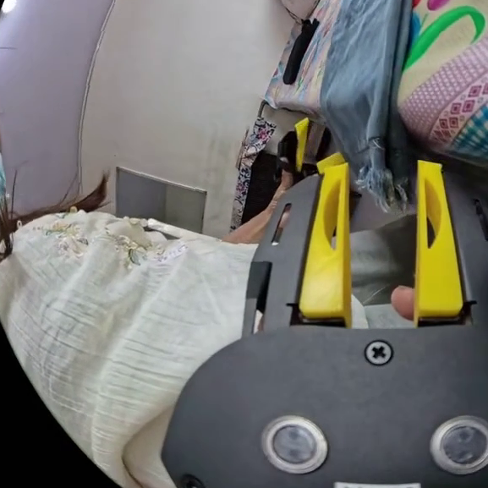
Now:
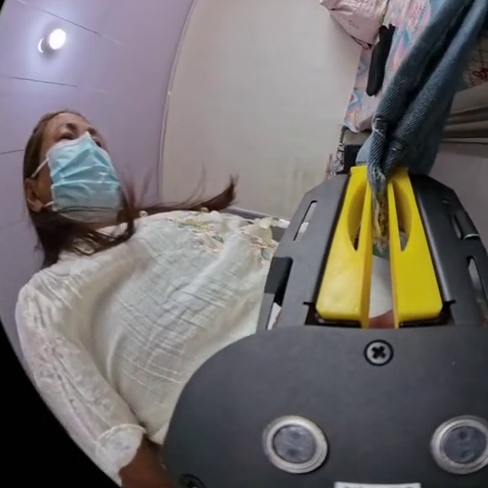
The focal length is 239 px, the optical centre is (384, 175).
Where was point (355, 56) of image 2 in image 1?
[286, 29]
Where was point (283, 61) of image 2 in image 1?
[214, 26]
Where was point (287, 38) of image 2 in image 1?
[223, 2]
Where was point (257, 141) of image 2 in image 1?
[177, 107]
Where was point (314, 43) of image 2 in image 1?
[248, 11]
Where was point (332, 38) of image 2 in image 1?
[267, 8]
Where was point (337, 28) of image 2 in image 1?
out of view
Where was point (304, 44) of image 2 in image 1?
[238, 11]
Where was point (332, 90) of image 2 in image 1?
[258, 61]
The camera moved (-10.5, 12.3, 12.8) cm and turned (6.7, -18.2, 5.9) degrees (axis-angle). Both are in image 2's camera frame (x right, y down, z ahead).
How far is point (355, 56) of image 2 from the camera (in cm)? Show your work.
Match in image 1: (286, 29)
Lens distortion: too large to triangulate
Estimated depth ≈ 253.9 cm
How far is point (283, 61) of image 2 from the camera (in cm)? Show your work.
Match in image 1: (214, 26)
Lens distortion: too large to triangulate
Estimated depth ≈ 242.3 cm
